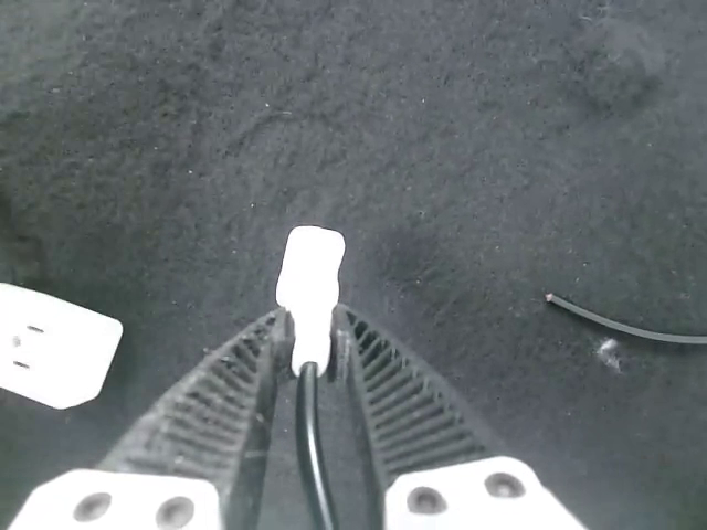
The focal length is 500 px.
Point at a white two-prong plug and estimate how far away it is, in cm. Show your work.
Location: (309, 269)
Edges: (276, 296), (336, 304)
Span in the image = √((336 − 276)² + (304 − 296)²) = 61 px
True span ≈ 1.7 cm
Depth = focal length × true span / span in the image = 500 × 1.7 / 61 = 13.9 cm
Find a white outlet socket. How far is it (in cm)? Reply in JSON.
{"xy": [49, 346], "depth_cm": 16.2}
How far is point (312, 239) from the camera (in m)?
0.143
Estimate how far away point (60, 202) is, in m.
0.182
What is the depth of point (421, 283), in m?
0.182
